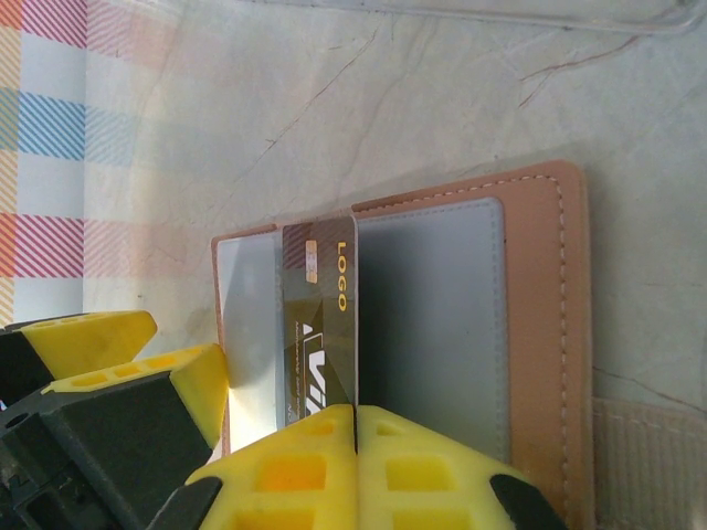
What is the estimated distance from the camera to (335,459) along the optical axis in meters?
0.069

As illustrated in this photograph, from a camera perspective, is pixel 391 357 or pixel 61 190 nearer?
pixel 391 357

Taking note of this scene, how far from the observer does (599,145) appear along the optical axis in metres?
0.075

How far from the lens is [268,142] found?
0.171 metres

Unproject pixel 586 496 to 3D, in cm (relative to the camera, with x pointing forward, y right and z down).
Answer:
(7.1, 3.9, 3.8)

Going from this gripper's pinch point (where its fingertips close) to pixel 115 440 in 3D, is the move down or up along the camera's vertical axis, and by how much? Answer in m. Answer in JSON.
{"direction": "down", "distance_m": 0.019}

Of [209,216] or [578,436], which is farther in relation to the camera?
[209,216]

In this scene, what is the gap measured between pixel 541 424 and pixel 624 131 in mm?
52

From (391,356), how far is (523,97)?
0.209 feet

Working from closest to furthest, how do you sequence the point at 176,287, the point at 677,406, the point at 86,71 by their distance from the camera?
1. the point at 677,406
2. the point at 176,287
3. the point at 86,71

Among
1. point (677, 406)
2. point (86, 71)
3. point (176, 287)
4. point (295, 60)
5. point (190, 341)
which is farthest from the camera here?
point (86, 71)

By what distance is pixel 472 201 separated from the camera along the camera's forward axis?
0.089m

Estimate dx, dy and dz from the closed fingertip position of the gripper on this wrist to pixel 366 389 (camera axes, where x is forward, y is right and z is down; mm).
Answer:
(20, 3, -3)

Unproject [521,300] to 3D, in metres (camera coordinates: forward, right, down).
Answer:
(0.080, 0.032, 0.006)

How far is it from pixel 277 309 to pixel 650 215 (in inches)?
4.06

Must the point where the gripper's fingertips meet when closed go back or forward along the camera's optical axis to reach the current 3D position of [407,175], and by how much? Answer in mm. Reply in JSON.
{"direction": "forward", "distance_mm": 18}

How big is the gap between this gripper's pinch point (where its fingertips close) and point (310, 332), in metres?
0.035

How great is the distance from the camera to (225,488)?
0.201 feet

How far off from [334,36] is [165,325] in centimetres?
21.0

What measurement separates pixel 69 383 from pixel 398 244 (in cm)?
11.9

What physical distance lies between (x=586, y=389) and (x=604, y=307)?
14 mm

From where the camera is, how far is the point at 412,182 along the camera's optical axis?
0.359 feet

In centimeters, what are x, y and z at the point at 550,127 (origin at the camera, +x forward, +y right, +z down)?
(8.2, 3.8, -2.6)

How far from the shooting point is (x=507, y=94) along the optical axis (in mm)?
89

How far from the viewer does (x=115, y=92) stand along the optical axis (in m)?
0.427

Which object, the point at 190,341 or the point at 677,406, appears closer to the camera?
the point at 677,406

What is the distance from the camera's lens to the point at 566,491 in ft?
0.239
